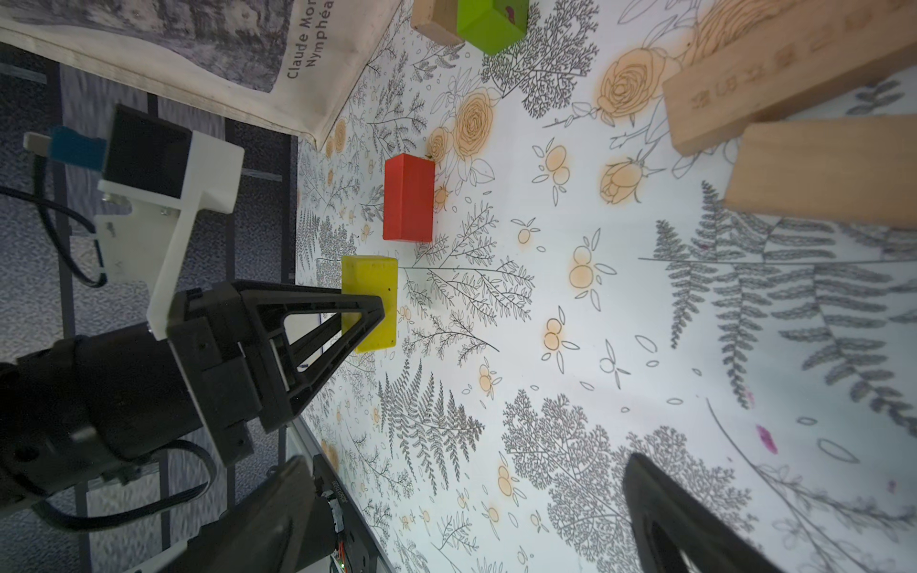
does the gripper need to shift right to line up with the yellow block at (x=367, y=273)
True or false? Answer: False.
In the wrist-mounted camera's picture, how far above or below the tool's aim does the green block at (x=492, y=22) appear (inches)? A rough figure will do. Answer: The green block at (x=492, y=22) is 5 in up.
Is the green block at (x=492, y=22) leftwards compared to the claw? True or false? Answer: False.
